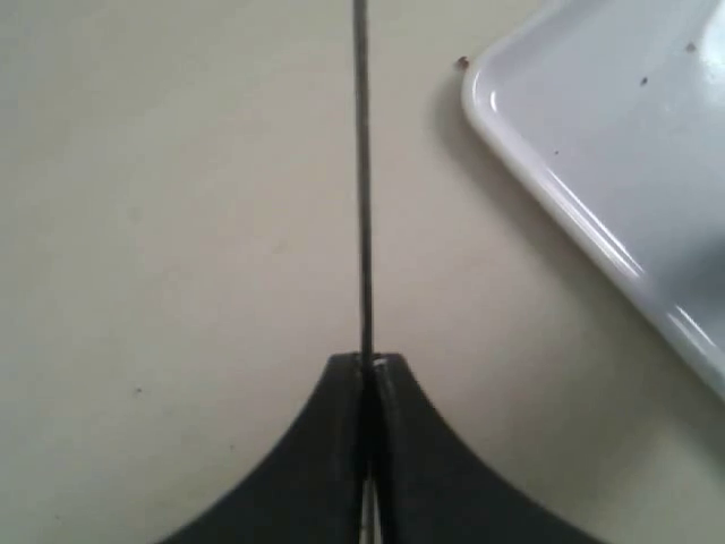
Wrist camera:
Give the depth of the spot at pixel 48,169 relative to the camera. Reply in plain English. The spot at pixel 48,169 appears at a camera distance of 273 millimetres.
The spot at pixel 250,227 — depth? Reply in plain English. The spot at pixel 250,227 is at a depth of 264 millimetres.
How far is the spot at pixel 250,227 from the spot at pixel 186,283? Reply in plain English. A straight line from the spot at pixel 250,227 to the spot at pixel 186,283 would be 39 millimetres long.
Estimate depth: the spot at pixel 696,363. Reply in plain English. The scene depth at the spot at pixel 696,363 is 240 millimetres.
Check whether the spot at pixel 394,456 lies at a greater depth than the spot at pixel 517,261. No.
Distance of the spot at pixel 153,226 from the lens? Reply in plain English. Measured from the camera, the spot at pixel 153,226 is 264 millimetres away.
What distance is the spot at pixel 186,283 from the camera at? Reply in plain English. The distance from the camera to the spot at pixel 186,283 is 257 millimetres.
